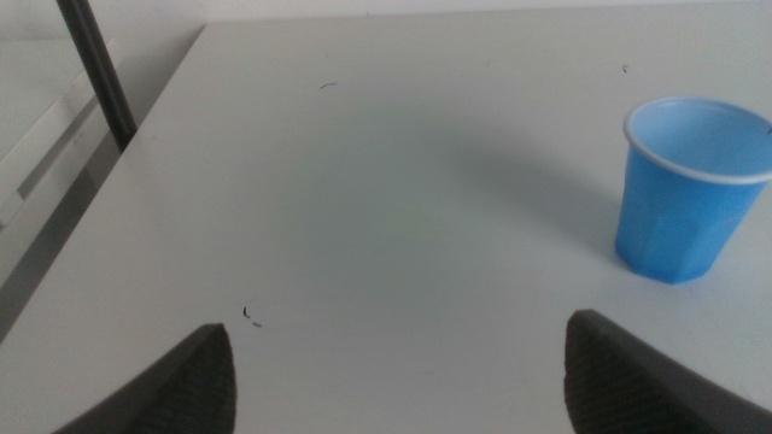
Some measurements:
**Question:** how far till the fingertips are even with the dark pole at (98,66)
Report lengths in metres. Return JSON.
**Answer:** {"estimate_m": 0.309}

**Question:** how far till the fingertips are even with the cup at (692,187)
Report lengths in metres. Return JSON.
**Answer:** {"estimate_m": 0.127}

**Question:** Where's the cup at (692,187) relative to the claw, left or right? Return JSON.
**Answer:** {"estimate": "right"}

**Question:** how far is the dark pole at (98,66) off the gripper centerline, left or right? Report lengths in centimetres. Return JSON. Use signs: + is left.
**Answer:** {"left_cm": 20.9}

